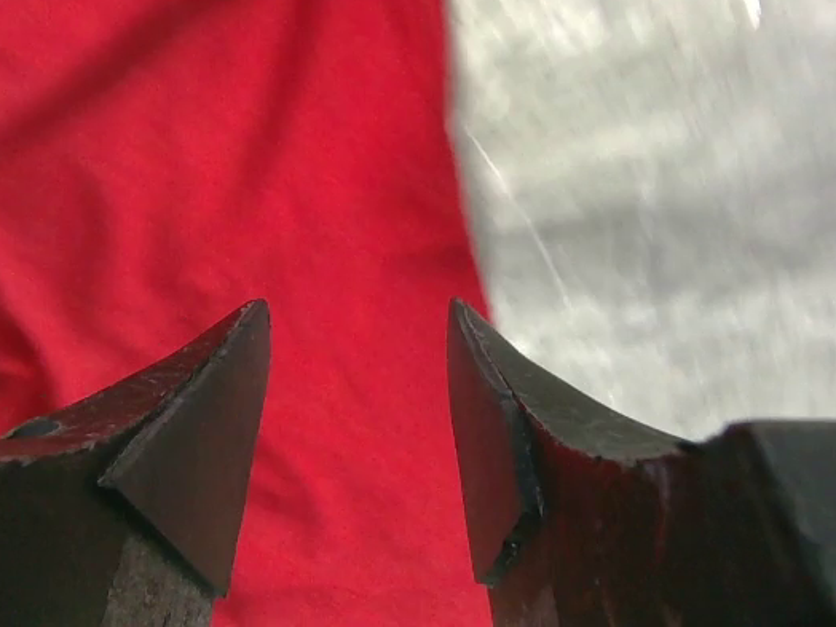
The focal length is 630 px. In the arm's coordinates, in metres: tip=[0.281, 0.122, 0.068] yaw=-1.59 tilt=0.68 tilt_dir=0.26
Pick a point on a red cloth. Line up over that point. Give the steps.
Red cloth: pixel (150, 88)
Where the gripper would land: (403, 260)
Offset right in the image ≈ -0.083 m
Offset up in the image ≈ 0.054 m
Image right, in the arm's axes = (cos(yaw), sin(yaw)) = (cos(-1.59), sin(-1.59)) = (-0.019, -1.000)
Image up, in the arm's axes = (-sin(yaw), cos(yaw)) = (1.000, -0.019)
Move = offset right * image right + offset up * image up = -0.083 * (-0.019, -1.000) + 0.054 * (1.000, -0.019) = (0.056, 0.082) m
Target = tip + move = (0.281, 0.122) + (0.056, 0.082) = (0.337, 0.204) m
Length of the move = sqrt(0.056^2 + 0.082^2) = 0.099 m
Lined up already (within 0.02 m)? 0.099 >= 0.02, so no
